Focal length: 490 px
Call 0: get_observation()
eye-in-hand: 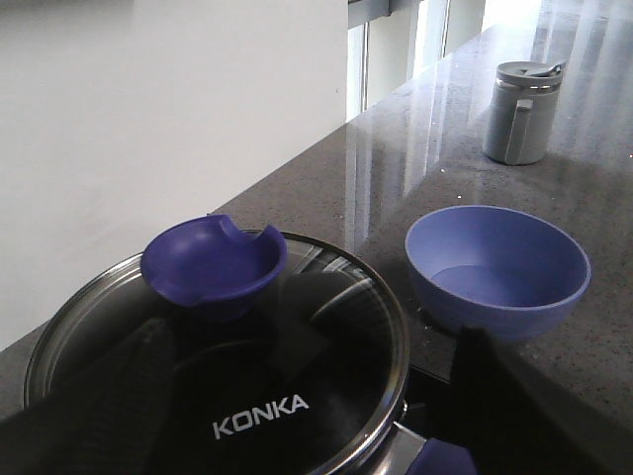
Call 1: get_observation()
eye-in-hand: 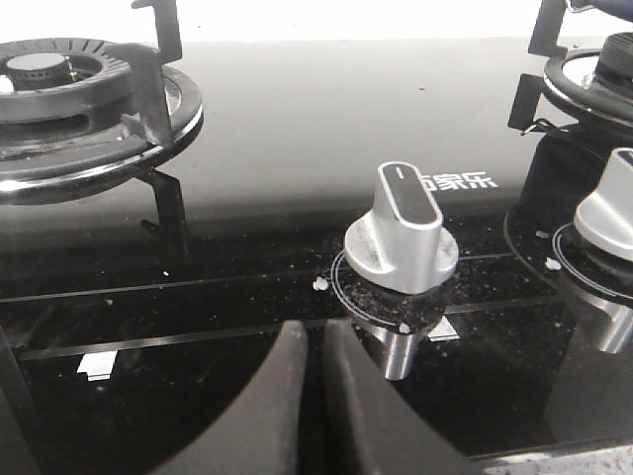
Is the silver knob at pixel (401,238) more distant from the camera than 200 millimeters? No.
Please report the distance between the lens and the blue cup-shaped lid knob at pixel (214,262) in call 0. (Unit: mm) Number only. 214
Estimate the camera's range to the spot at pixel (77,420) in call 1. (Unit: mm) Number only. 142
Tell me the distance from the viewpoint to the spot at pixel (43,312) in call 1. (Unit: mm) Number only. 181
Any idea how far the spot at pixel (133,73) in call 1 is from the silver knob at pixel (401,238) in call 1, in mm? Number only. 165
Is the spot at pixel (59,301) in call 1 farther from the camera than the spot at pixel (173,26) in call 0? No.
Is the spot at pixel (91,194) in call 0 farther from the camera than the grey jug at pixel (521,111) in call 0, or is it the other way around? grey jug at pixel (521,111) in call 0
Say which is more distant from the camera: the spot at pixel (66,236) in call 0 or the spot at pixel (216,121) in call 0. spot at pixel (216,121) in call 0
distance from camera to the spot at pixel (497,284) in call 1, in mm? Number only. 194
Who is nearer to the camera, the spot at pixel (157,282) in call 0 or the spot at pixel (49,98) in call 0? spot at pixel (157,282) in call 0
